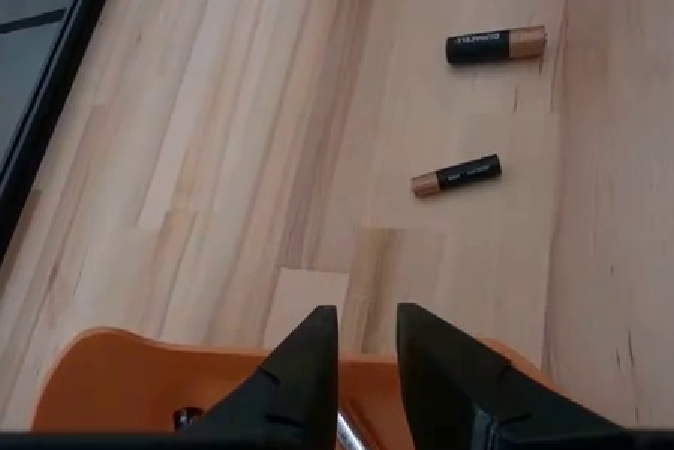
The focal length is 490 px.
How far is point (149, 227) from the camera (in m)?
0.324
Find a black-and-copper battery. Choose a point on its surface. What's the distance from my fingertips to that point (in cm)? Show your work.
Where the fingertips would meet: pixel (361, 327), depth: about 11.0 cm
Black-and-copper battery: pixel (511, 44), depth: about 24.4 cm
Forward = object depth - fingertip depth = 24.4 - 11.0 = 13.4 cm
Right of the fingertips: about 8.9 cm
Down from the fingertips: about -12.0 cm
Distance = sqrt(forward^2 + right^2 + down^2) = sqrt(13.4^2 + 8.9^2 + (-12.0)^2) = 20.1 cm
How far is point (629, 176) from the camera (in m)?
0.211
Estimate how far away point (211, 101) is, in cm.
34.0
